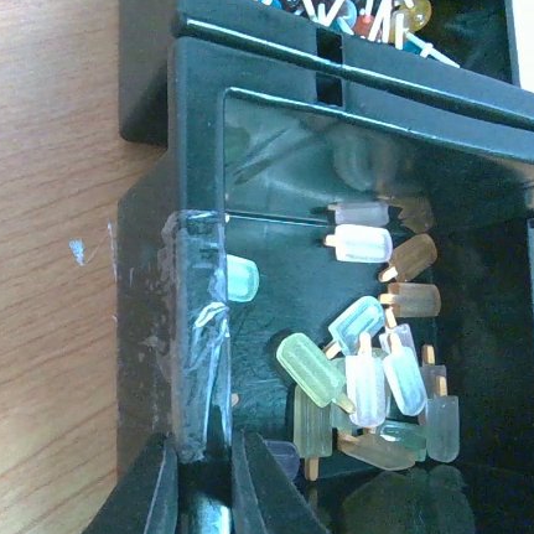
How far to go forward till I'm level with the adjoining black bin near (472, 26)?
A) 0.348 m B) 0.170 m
B) 0.170 m
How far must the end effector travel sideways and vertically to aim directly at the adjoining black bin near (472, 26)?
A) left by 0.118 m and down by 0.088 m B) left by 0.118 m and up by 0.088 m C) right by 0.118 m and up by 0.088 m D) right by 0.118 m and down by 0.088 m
C) right by 0.118 m and up by 0.088 m
